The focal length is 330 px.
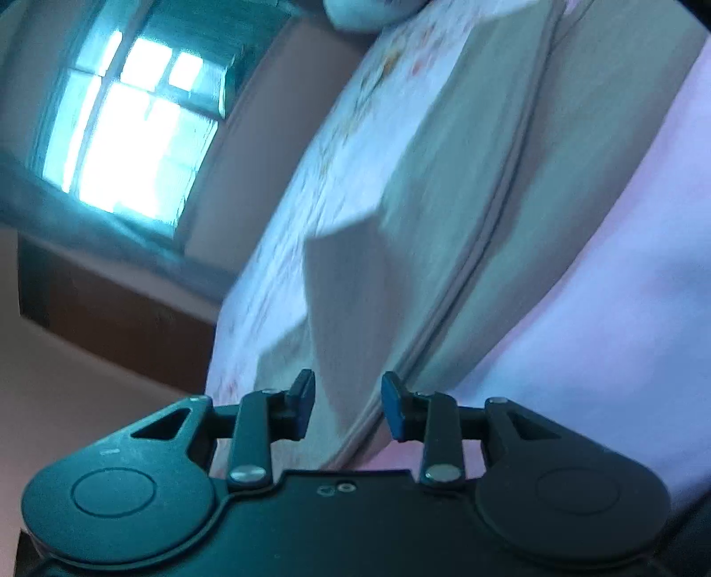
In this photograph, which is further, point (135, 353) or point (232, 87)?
point (135, 353)

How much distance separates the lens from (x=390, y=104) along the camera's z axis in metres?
0.483

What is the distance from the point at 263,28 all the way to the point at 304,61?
0.433 meters

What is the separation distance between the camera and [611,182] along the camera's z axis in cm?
12.5

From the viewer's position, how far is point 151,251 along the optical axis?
1.717 m

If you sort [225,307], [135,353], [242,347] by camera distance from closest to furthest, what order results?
1. [242,347]
2. [225,307]
3. [135,353]

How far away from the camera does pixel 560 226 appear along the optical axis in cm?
14.6

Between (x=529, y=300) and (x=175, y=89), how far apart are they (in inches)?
86.11

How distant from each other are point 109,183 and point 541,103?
7.613ft

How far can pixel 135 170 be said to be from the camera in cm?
163.2

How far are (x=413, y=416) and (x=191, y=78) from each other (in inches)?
85.86

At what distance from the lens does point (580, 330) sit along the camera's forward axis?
12.8 cm

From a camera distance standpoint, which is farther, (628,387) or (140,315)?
(140,315)

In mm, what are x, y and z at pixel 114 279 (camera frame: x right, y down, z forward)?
(-1618, -161, 1837)

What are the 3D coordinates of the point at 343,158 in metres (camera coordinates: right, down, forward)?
(-0.017, -0.287, 0.612)

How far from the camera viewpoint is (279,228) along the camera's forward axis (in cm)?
100.0

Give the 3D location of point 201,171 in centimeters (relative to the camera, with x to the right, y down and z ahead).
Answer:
(-84.5, -74.3, 162.2)

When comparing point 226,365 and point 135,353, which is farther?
point 135,353

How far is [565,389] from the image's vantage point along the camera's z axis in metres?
0.125

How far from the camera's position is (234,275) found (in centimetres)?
198.0

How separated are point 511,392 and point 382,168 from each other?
334 millimetres

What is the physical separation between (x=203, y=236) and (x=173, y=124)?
0.731 metres

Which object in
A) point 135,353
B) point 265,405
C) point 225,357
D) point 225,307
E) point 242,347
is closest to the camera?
point 265,405
